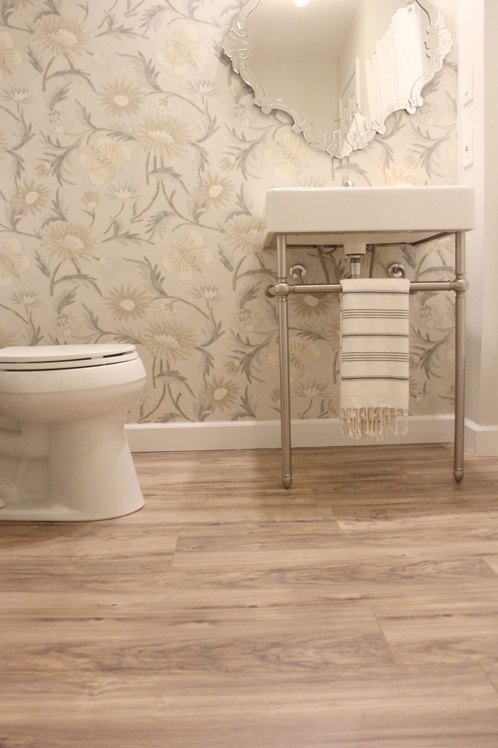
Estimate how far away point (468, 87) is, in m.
1.811
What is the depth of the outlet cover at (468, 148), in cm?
183.2
